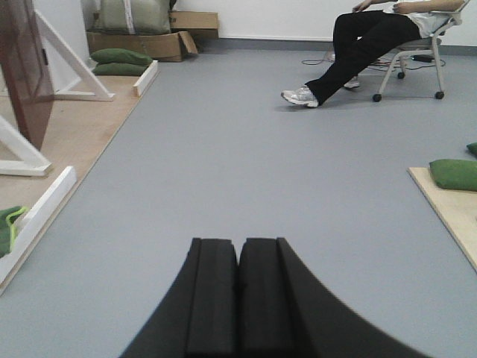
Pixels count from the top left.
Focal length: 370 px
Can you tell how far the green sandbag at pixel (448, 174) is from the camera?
about 1728 mm
